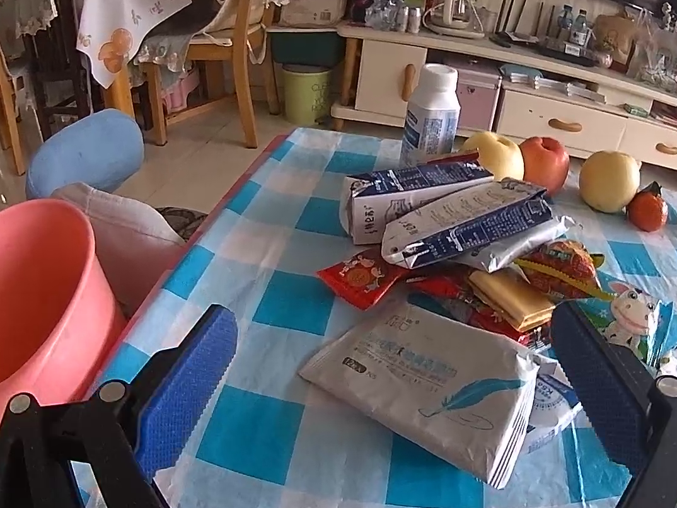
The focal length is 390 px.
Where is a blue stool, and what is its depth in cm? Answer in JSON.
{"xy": [84, 154], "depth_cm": 46.4}
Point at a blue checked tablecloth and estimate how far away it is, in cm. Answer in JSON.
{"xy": [292, 495], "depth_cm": 16.3}
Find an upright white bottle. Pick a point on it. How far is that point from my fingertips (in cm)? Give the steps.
Where the fingertips would meet: at (395, 300), depth ≈ 13.1 cm
Upright white bottle: at (433, 113), depth ≈ 39.3 cm
Ahead = object depth − fingertip depth = 39.3 − 13.1 = 26.2 cm
Right of the fingertips ≈ 3.9 cm
Down from the fingertips ≈ -12.3 cm
Straight-line distance = √(ahead² + right² + down²) = √(26.2² + 3.9² + (-12.3)²) = 29.2 cm
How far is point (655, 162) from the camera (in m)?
1.46
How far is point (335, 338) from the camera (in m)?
0.26
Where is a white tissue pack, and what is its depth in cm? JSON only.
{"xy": [425, 381], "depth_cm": 21.3}
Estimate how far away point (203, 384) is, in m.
0.09
